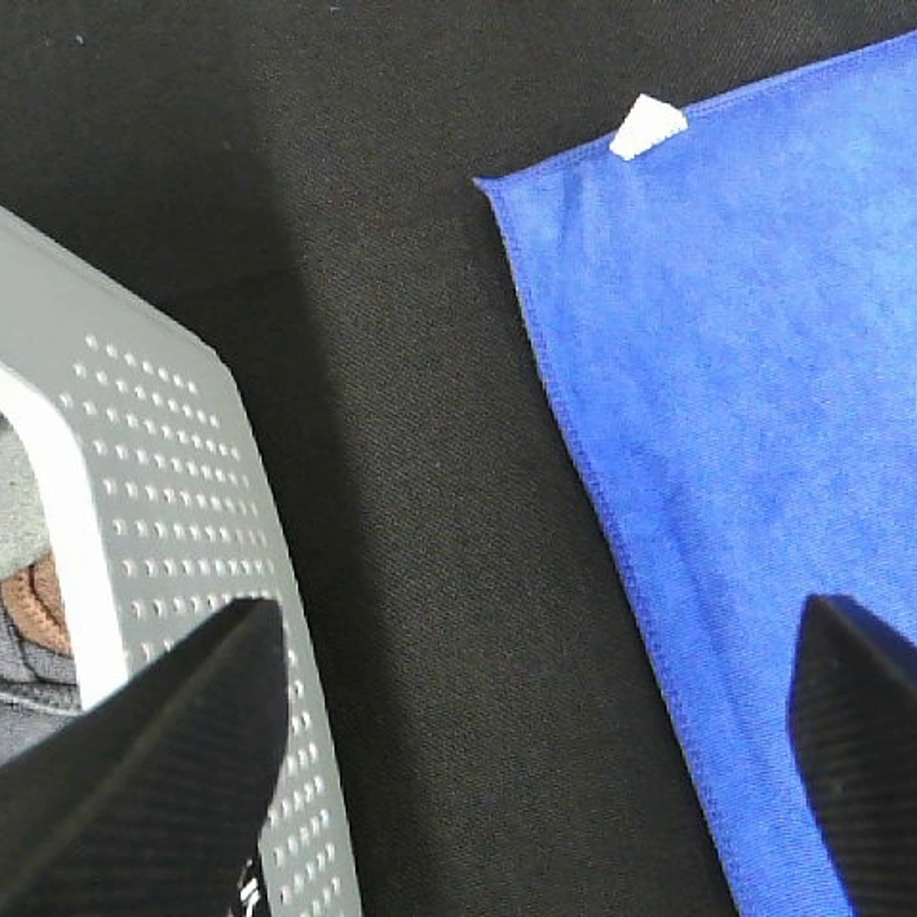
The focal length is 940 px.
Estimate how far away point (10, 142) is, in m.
0.393
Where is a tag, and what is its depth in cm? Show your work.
Pixel: (652, 128)
Opposite edges: (633, 158), (667, 103)
Apparent size = √((667 − 633)² + (158 − 103)²) = 65 px
Physical size ≈ 2.5 cm
Depth = focal length × physical size / apparent size = 940 × 2.5 / 65 = 36.2 cm
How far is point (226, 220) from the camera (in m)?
0.380
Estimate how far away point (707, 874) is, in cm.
32.6
